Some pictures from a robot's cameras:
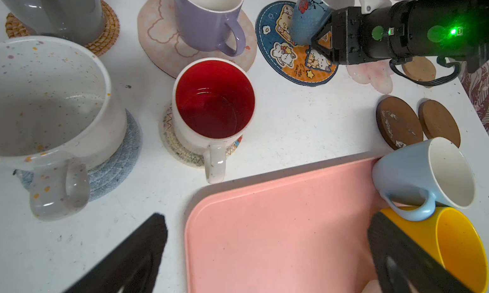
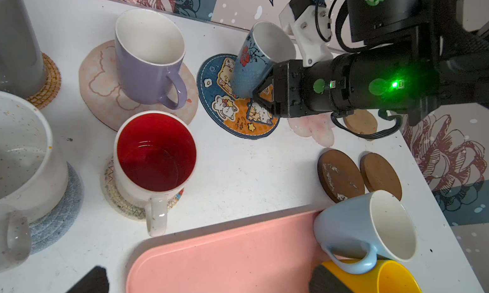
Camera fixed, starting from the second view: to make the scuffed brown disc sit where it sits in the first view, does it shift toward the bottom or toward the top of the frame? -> Toward the top
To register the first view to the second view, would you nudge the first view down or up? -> Down
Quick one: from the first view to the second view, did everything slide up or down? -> Down
